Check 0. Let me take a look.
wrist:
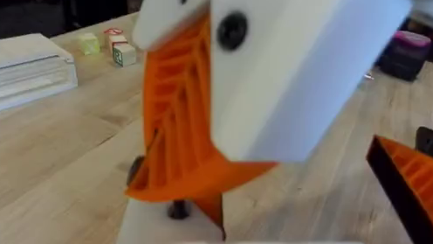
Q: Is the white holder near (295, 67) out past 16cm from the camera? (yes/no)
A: no
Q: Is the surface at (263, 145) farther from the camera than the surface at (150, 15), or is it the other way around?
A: the surface at (150, 15)
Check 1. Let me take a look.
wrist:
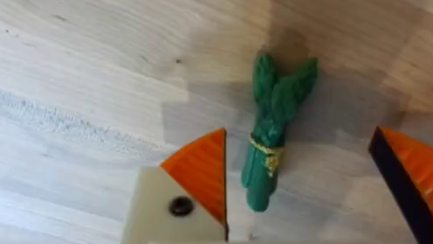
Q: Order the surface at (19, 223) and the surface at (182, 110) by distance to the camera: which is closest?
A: the surface at (182, 110)
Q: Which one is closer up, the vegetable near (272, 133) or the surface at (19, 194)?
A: the vegetable near (272, 133)
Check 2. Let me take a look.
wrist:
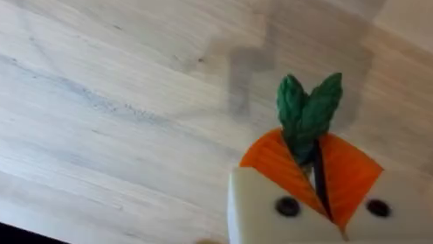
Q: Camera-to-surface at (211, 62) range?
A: 26.4cm
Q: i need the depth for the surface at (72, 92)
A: 29.0cm
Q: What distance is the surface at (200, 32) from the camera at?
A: 25.3cm
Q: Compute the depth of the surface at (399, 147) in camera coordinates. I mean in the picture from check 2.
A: 28.5cm
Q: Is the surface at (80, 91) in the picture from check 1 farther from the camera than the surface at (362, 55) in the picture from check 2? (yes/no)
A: no
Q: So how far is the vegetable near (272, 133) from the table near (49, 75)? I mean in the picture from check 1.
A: 14.3cm
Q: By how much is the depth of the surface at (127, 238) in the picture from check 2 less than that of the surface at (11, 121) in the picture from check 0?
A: 5.7cm
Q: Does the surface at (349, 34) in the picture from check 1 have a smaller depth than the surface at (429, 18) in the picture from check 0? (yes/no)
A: no
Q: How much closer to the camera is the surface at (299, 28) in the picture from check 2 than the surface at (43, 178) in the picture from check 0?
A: 11.6cm
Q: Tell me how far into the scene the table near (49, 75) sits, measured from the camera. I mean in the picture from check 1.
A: 20.3cm
